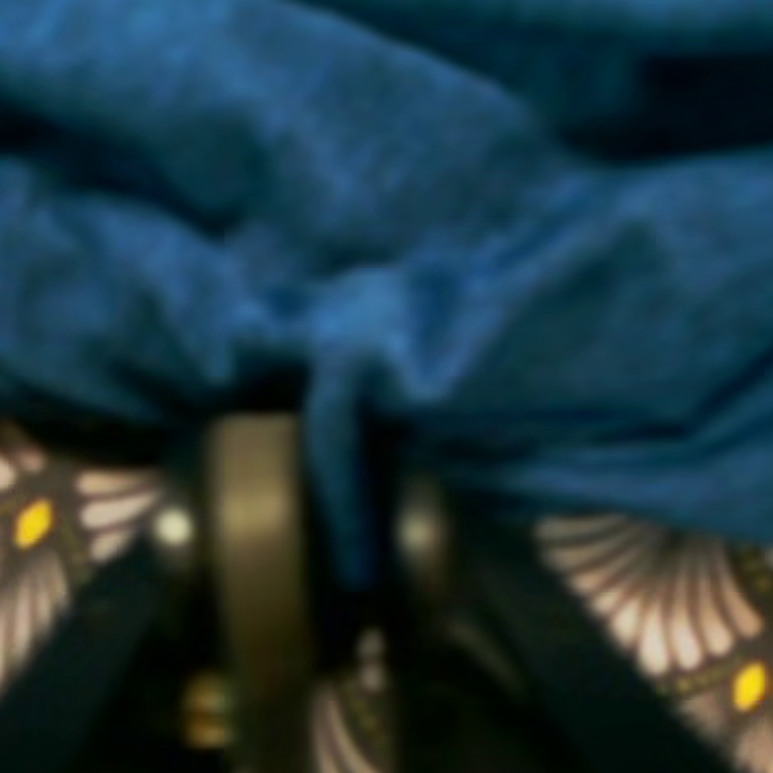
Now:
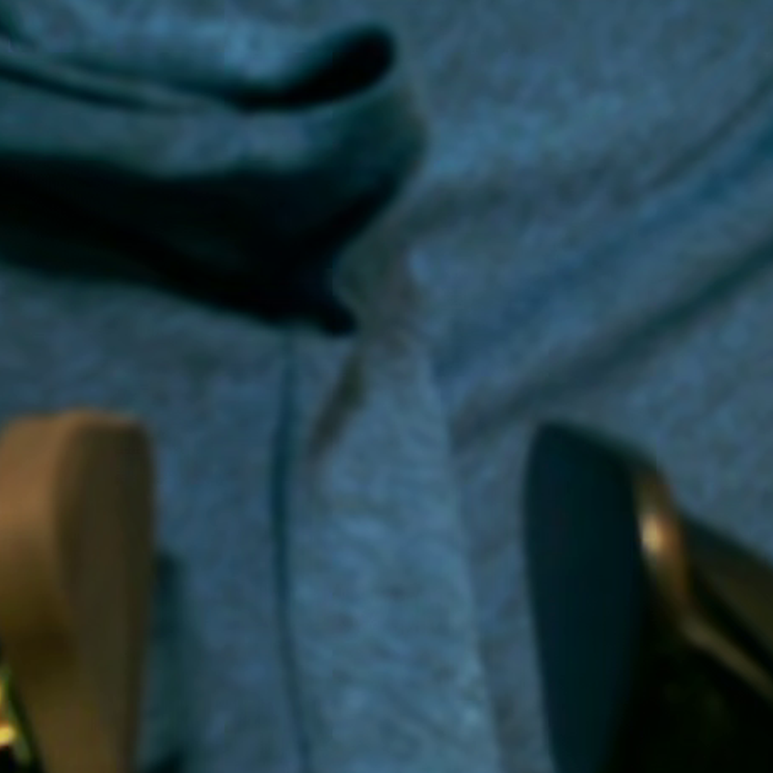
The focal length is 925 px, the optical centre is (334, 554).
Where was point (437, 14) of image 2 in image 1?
out of view
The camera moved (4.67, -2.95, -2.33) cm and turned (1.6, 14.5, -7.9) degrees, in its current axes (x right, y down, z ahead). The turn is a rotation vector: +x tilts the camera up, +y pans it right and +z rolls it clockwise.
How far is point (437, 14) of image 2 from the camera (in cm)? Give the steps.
In image 1: out of view, so can't triangulate
Depth by eye ≈ 14.8 cm
